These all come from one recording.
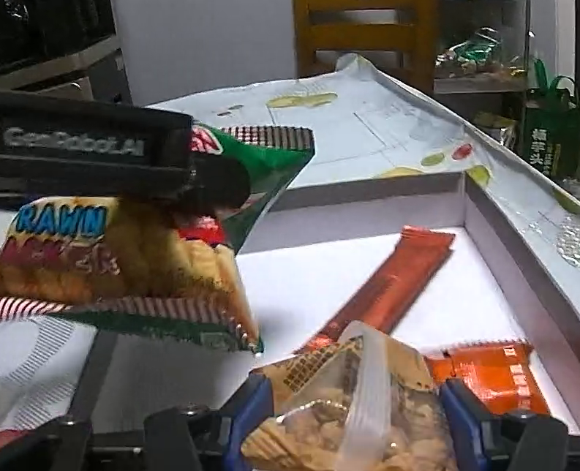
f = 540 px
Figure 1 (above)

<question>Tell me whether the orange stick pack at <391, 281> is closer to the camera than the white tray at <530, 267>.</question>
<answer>no</answer>
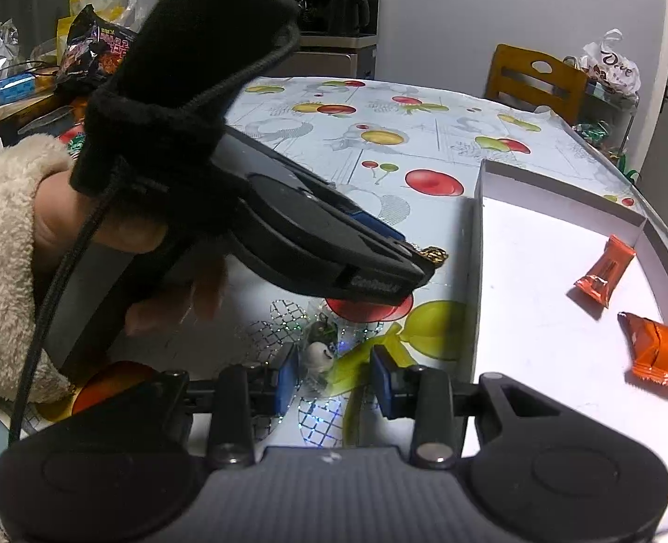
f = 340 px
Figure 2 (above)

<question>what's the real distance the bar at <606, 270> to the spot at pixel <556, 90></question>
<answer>about 1293 mm</answer>
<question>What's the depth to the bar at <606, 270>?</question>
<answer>about 209 mm</answer>
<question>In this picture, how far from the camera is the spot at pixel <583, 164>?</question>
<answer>about 402 mm</answer>
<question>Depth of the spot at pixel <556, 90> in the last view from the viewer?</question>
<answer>about 1038 mm</answer>
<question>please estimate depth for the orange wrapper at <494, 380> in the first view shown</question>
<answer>about 180 mm</answer>
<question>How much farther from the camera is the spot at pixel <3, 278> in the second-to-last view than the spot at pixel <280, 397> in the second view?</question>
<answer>51 mm</answer>
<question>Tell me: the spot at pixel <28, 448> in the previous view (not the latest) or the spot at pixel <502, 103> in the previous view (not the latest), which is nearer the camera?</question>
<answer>the spot at pixel <28, 448> in the previous view (not the latest)</answer>
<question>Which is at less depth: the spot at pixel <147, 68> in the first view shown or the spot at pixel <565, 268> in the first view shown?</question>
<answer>the spot at pixel <565, 268> in the first view shown</answer>
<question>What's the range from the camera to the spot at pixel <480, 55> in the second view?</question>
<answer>about 1150 mm</answer>
